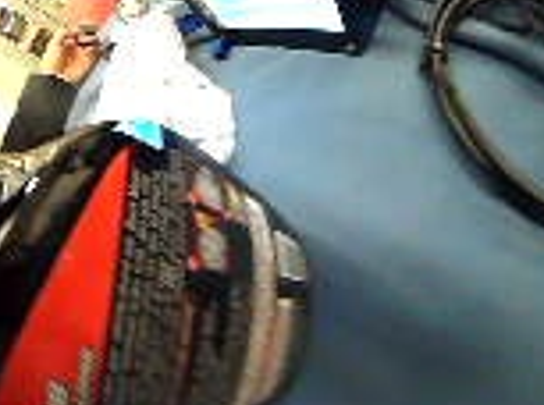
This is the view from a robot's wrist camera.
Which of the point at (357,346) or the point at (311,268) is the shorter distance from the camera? point at (357,346)
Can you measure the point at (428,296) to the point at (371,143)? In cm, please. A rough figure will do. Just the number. 9
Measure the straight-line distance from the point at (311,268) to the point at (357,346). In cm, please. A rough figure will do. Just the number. 5
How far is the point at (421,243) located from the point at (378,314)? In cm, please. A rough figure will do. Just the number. 4
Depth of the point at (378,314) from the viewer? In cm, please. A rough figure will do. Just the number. 13
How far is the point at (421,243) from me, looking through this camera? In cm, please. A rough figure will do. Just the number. 13
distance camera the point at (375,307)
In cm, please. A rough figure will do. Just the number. 13
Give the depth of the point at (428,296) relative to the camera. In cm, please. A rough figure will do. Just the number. 12
